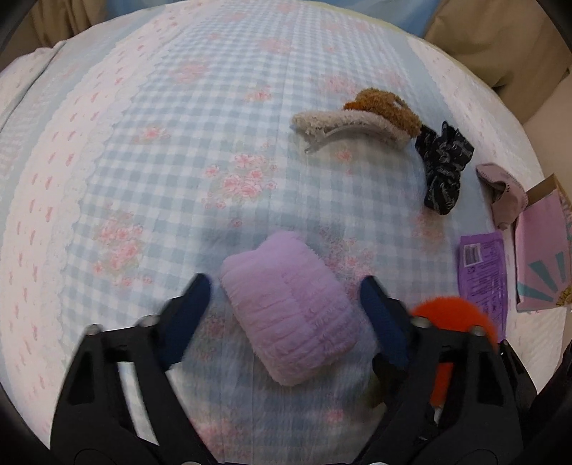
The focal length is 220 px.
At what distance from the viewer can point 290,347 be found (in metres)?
0.088

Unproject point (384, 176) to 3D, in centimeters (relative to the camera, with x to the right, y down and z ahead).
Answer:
(8.0, -3.6, 16.5)

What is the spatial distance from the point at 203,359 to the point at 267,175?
126mm

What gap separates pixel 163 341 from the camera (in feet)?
0.207

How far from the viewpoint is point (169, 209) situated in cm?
13.0

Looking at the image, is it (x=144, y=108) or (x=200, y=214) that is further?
(x=144, y=108)

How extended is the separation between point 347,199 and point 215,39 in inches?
10.78

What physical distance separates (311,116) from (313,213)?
7.7 centimetres

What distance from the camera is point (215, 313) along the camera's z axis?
0.376 ft

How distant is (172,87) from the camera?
0.169m

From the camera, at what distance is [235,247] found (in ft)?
0.422

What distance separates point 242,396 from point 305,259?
9.3 cm

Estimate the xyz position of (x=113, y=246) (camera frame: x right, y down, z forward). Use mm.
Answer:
(-118, 19, 115)

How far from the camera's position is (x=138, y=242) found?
4.71 inches

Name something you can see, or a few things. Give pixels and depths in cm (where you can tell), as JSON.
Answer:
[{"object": "pink fluffy roll", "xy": [290, 308], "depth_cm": 9.5}, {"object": "beige-and-brown fuzzy hair clip", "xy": [361, 114], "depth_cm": 15.5}, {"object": "bedspread", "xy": [200, 150], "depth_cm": 14.8}, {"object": "pink box", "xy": [543, 250]}]

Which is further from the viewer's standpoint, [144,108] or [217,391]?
[144,108]

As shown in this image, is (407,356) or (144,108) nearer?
(407,356)

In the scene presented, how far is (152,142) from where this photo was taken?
5.73 inches
